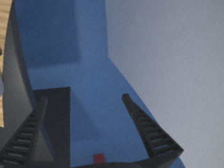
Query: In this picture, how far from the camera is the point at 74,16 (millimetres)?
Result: Depth: 857 millimetres.
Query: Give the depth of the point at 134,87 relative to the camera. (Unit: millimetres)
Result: Close to 641 millimetres.
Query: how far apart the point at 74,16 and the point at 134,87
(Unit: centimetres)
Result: It comes to 64.2 centimetres.
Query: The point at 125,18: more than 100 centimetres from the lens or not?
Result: No
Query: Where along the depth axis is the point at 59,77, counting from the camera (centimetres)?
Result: About 104.3 centimetres from the camera.
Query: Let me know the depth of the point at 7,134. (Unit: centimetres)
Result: About 22.2 centimetres from the camera.
